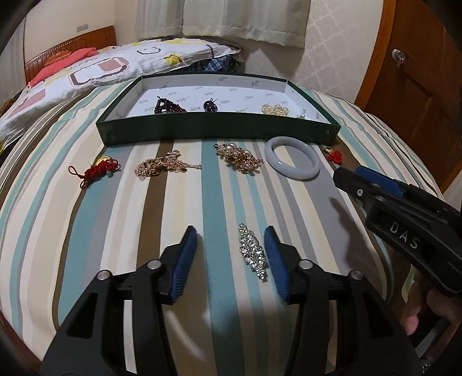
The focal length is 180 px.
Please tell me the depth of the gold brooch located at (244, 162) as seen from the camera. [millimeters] 179mm
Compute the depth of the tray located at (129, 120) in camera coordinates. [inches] 6.6in
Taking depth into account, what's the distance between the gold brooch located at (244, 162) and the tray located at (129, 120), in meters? 0.138m
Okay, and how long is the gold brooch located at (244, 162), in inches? 2.1in
